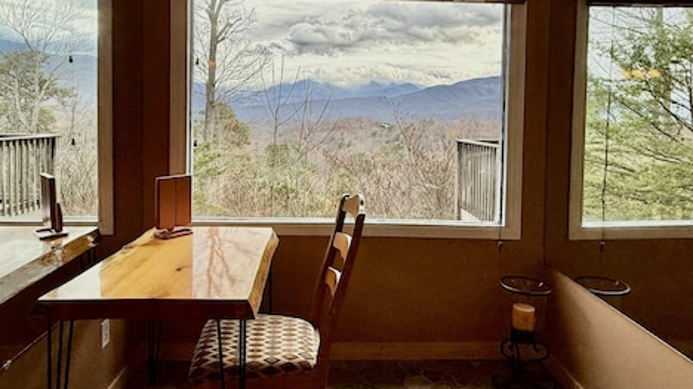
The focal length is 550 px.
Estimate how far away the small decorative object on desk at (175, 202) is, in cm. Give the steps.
Opposite edges: (173, 174), (173, 237)
True span ≈ 29.5 cm
Apparent span = 237 - 174 = 63 px
Depth = focal length · true span / apparent span = 550 · 29.5 / 63 = 257.5 cm
